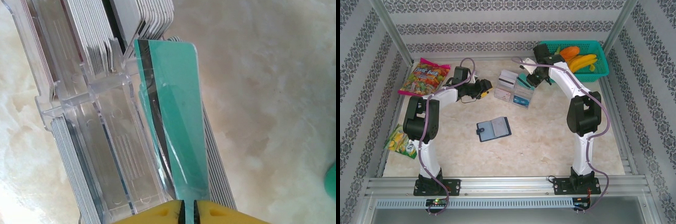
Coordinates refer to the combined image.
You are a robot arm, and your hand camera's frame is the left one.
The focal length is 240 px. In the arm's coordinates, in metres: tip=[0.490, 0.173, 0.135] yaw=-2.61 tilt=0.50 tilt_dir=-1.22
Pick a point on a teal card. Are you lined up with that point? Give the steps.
Teal card: at (177, 125)
Going straight down, the gripper lands at: (188, 204)
Error right in the picture ≈ -0.005 m
Error up in the picture ≈ 0.033 m
Picture right, in the arm's axes = (cos(yaw), sin(yaw)) = (cos(-2.61), sin(-2.61)) = (-0.862, -0.507)
Picture up, in the arm's axes = (-sin(yaw), cos(yaw)) = (0.507, -0.862)
Move = error right * picture right + error up * picture up = -0.005 * (-0.862, -0.507) + 0.033 * (0.507, -0.862) = (0.021, -0.026) m
Target = tip + move = (0.490, 0.173) + (0.021, -0.026) = (0.511, 0.147) m
Distance to move = sqrt(0.021^2 + (-0.026)^2) = 0.033 m
Lined up (within 0.02 m)? 0.033 >= 0.02, so no
